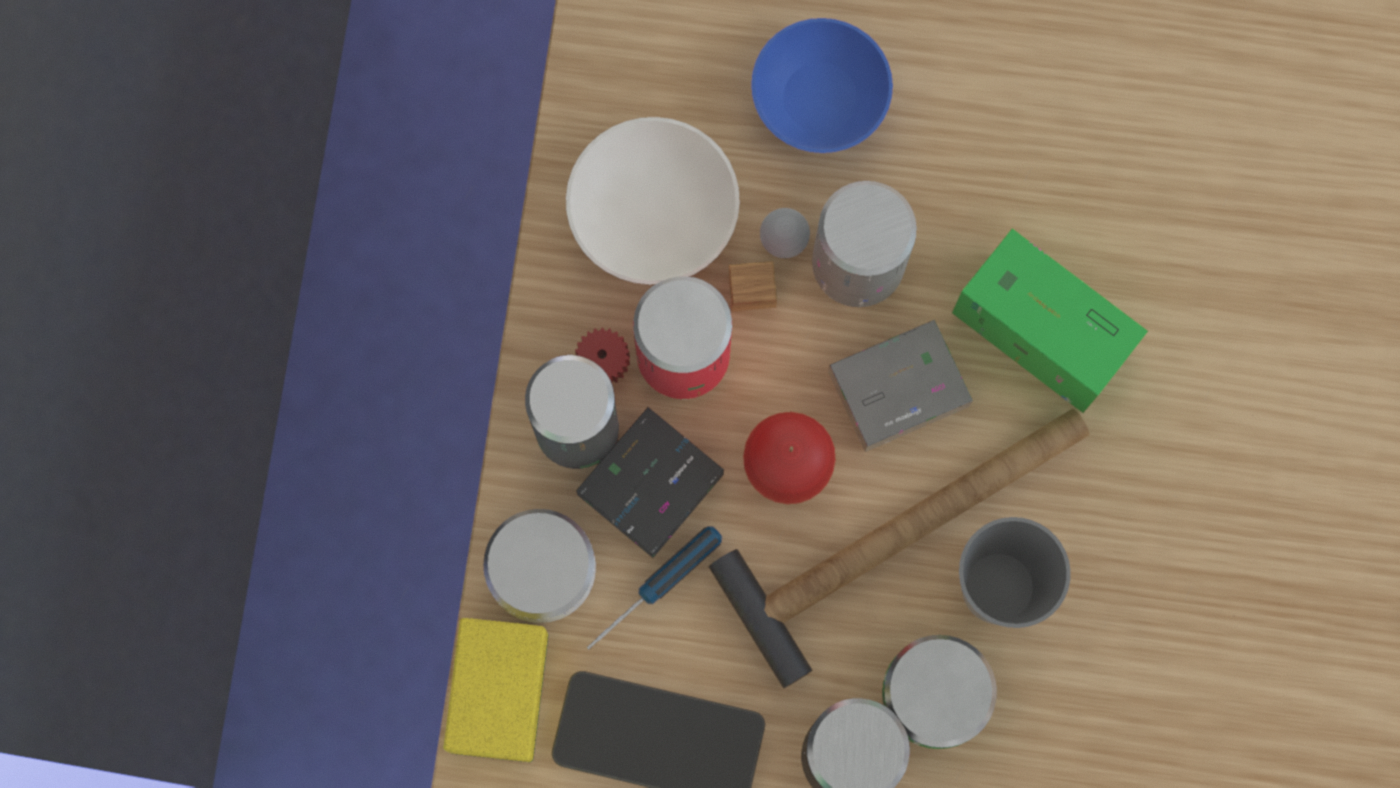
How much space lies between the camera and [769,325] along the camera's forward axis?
1885 mm

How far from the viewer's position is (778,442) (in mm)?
1801

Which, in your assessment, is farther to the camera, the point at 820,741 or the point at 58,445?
the point at 58,445

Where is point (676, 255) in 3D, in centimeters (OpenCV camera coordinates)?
(-1.9, -11.0, 189.0)

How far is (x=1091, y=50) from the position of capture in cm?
193.2

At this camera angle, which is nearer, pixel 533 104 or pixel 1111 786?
pixel 1111 786

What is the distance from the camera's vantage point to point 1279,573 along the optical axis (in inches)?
72.70

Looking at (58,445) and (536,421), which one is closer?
(536,421)

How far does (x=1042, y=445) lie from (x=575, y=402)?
371mm

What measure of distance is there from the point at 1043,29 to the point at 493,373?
3.564 ft

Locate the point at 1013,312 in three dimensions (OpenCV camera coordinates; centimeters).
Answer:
(24.0, -6.2, 181.4)

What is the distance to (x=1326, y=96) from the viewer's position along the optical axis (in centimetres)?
192.4

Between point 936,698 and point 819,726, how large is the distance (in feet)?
0.400

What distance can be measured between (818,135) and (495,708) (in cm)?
52.5

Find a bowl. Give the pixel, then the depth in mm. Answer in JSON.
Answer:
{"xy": [822, 85], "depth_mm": 1921}

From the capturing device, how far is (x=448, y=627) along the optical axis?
278.4 cm

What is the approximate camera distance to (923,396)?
184.8 centimetres

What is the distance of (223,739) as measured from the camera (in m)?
2.757
